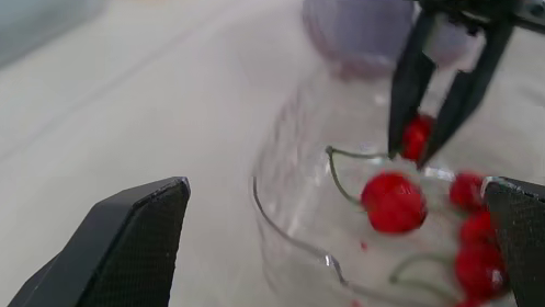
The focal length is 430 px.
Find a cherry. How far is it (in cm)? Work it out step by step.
Pixel: (393, 202)
Edges: (380, 173), (407, 232)
Apparent size = √((407 - 380)² + (232 - 173)²) = 65 px
Physical size ≈ 3.0 cm
Distance = focal length × physical size / apparent size = 430 × 3.0 / 65 = 19.8 cm
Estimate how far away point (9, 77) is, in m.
0.364
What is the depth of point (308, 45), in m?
0.417
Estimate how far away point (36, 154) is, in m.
0.297
